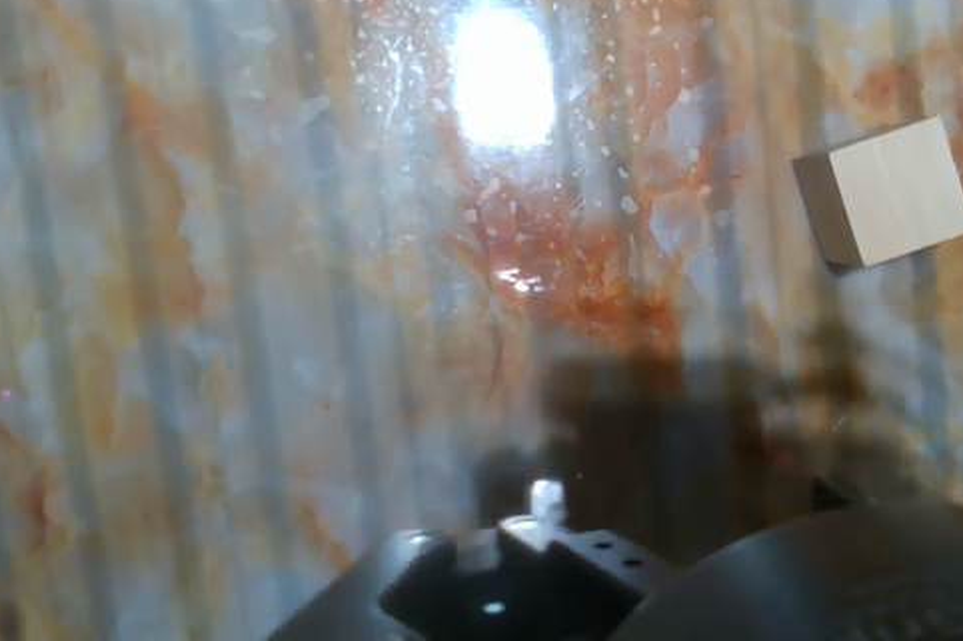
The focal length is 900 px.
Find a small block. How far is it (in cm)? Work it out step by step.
Pixel: (886, 192)
Edges: (809, 219), (958, 172)
Span in pixels = sqrt((958 - 809)^2 + (219 - 172)^2) = 156 px
Physical span ≈ 6.4 cm
Depth = focal length * physical span / span in pixels = 900 * 6.4 / 156 = 36.9 cm
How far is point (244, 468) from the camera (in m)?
0.431
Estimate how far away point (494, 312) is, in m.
0.426
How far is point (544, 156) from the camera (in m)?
0.419
